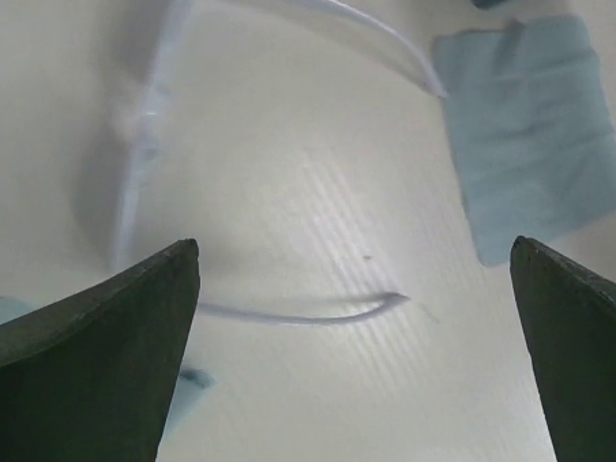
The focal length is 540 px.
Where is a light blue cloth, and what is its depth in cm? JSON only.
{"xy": [530, 134], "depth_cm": 33.3}
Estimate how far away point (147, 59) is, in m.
0.24
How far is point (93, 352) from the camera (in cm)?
9.2
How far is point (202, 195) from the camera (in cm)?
25.0
